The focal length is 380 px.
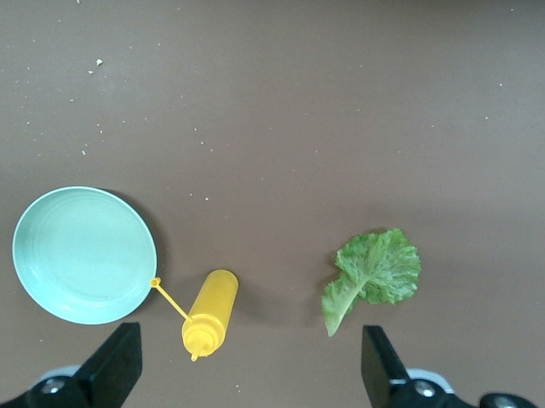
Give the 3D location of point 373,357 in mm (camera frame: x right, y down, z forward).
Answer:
(34, 53, 128)

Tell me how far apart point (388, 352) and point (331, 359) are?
48.3 cm

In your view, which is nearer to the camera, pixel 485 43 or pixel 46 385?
pixel 46 385

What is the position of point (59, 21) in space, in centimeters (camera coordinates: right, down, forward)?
(-27.5, -23.6, 48.4)

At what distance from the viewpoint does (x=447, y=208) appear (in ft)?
1.698

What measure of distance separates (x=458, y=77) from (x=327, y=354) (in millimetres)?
432

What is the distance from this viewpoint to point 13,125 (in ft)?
1.679

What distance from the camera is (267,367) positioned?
0.573 m

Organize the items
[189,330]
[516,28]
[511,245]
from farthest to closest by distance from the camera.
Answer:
[511,245]
[516,28]
[189,330]

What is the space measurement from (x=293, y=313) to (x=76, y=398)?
0.470 m

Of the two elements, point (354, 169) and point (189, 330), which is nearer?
point (189, 330)

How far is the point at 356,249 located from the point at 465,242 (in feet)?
0.510

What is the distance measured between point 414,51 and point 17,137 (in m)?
0.544

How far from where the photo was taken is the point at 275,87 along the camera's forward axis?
492mm

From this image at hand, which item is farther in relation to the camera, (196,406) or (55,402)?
(196,406)

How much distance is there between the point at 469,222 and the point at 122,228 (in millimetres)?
486

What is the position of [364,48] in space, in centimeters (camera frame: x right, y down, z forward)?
(11.9, -20.2, 48.0)

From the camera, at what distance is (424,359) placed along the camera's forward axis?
563mm

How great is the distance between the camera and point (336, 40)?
0.479 metres

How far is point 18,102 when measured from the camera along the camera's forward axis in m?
0.505

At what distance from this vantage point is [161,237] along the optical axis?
0.537 metres

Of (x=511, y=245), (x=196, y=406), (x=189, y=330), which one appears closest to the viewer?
(x=189, y=330)

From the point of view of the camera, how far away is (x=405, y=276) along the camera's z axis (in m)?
0.528
